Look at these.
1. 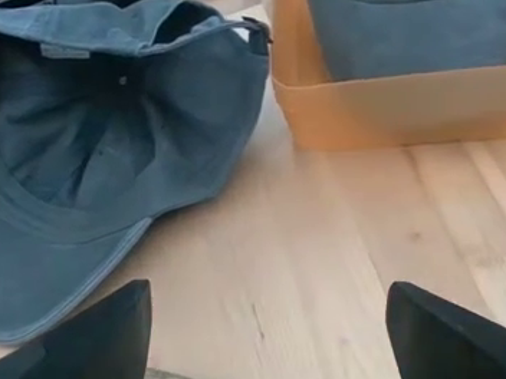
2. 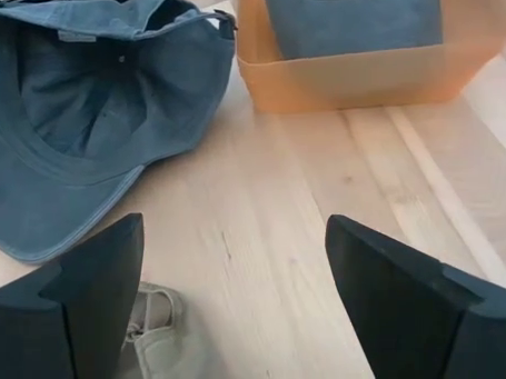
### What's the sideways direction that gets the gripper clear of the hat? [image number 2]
right

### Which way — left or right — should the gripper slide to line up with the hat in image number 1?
left

